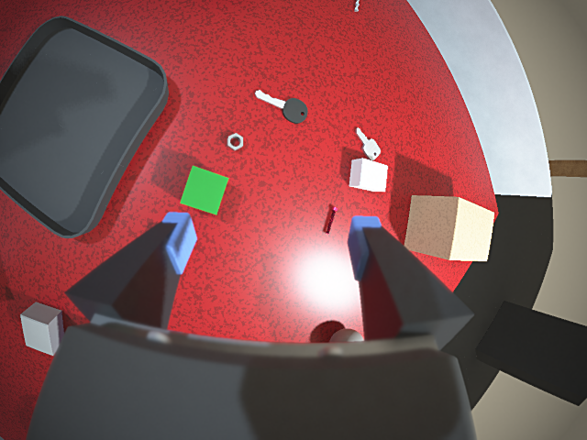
Prompt: how much to nudge the hand left or right for the block at x=42, y=327
Response: Left 7.8 in.

Prompt: from the fingertips, is the block at x=368, y=175 under 4.1 in away
Reply YES or NO.
Response: NO.

Prompt: how far is the nut away from the gripper tips
Response: 5.4 in.

Prompt: Side offset from my fingertips to the key at x=368, y=146?
Response: Right 3.4 in.

Prompt: sideways move needed to align with the block at x=204, y=190?
Response: Left 2.2 in.

Prompt: tcp to the block at x=204, y=190 along the approach axis, how far
Response: 3.0 in.

